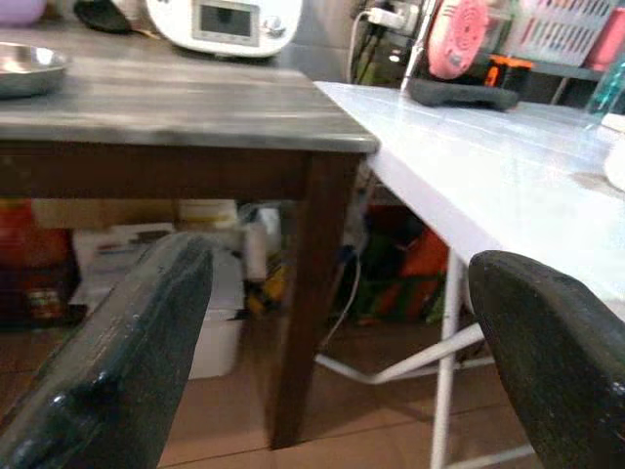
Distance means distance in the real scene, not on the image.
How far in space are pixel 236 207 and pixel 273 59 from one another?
0.442 m

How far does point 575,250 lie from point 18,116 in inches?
19.69

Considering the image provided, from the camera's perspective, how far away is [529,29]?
83.4cm

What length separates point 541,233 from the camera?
32.4 cm

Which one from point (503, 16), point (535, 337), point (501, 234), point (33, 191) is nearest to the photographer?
point (535, 337)

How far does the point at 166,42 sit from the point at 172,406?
916 millimetres

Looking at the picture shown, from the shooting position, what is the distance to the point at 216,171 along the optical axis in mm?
453

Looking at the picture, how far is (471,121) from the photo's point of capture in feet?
2.125

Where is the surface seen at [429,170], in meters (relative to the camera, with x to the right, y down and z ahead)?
(0.118, -0.066, 0.418)

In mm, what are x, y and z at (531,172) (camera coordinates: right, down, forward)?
(248, -70, 458)

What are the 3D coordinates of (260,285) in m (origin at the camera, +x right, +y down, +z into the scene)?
(-0.153, 0.142, 1.071)

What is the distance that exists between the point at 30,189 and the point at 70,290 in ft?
2.411

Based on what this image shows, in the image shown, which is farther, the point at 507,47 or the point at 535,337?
the point at 507,47

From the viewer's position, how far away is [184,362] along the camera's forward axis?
0.081m

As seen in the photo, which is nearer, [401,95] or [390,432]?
[401,95]

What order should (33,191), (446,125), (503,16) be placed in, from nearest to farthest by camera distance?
(33,191), (446,125), (503,16)

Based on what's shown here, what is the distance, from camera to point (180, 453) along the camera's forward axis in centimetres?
83.1

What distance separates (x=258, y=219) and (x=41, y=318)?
630mm

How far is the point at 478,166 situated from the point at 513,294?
401mm

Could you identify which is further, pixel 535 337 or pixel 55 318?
pixel 55 318

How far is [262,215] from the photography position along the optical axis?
1.107m

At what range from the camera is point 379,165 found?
48.5cm

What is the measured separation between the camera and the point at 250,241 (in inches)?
39.56
